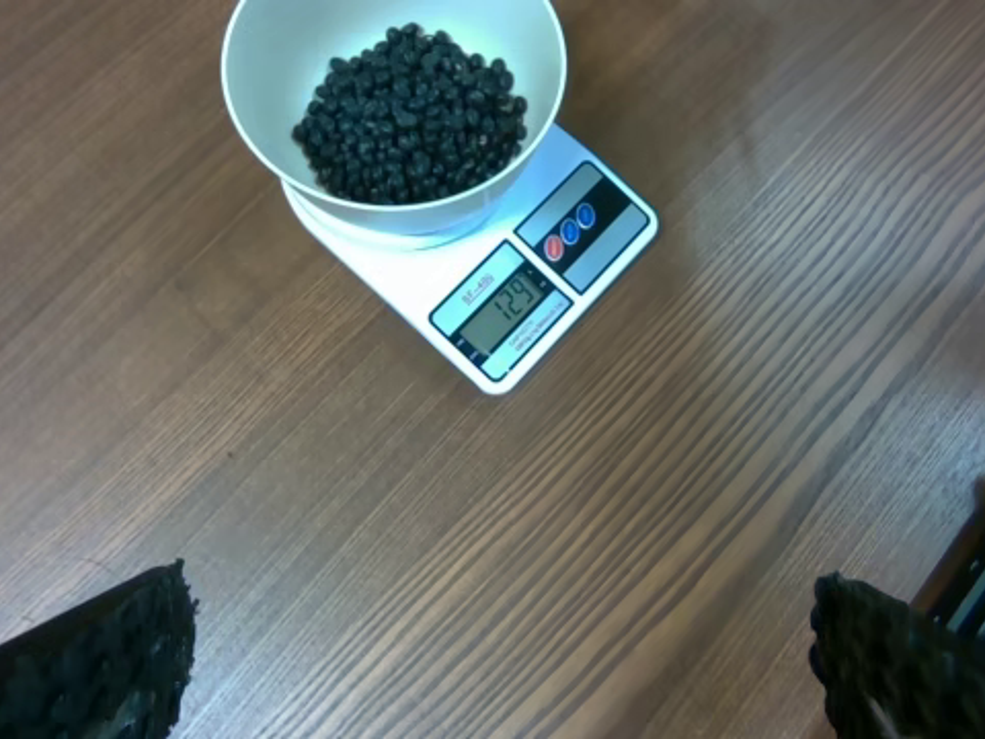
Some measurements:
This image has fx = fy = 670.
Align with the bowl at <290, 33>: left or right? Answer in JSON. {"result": "left"}
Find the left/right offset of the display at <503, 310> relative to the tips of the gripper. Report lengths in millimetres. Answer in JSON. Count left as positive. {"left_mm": 8}
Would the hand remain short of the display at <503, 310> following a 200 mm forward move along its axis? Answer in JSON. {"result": true}
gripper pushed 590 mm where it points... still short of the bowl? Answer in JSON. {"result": false}
